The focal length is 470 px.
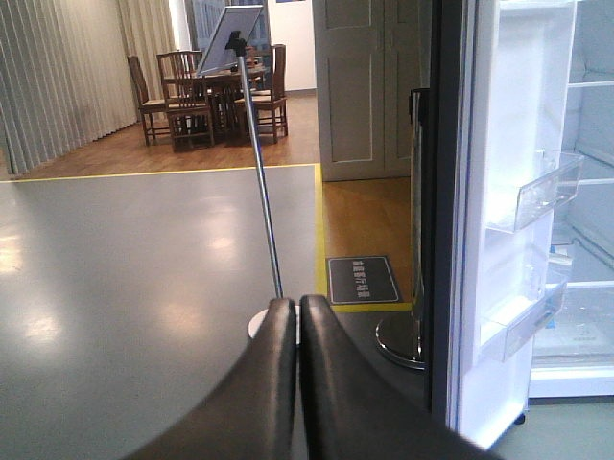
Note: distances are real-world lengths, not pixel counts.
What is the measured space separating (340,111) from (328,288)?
181.6cm

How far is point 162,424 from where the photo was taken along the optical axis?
1407 mm

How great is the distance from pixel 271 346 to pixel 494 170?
882 millimetres

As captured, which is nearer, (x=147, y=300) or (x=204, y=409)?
(x=204, y=409)

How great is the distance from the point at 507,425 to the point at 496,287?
43.2 centimetres

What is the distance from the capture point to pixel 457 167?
2.708 ft

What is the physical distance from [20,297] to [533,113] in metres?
2.261

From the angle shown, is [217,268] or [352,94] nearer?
[217,268]

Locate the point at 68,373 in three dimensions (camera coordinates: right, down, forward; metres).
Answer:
(-0.787, 0.569, 1.675)

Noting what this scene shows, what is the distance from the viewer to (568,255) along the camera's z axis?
4.658ft

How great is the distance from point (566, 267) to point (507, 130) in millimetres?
669

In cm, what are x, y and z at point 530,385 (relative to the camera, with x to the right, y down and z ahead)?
(65.3, 48.8, 133.3)

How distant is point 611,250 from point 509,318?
60.7cm

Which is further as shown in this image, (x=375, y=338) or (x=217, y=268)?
(x=217, y=268)

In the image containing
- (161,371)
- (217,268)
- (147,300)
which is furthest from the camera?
(217,268)

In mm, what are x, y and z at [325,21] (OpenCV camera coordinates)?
(215, -1311, 3319)

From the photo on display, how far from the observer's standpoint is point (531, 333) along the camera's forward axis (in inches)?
40.27

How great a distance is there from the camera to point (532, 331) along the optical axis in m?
1.028

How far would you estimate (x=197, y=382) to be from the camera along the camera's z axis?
1.566 meters

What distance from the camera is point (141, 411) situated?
146.1cm

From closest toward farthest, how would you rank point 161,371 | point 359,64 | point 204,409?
1. point 204,409
2. point 161,371
3. point 359,64

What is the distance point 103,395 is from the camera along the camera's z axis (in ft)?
5.071

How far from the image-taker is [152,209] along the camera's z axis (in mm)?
3331
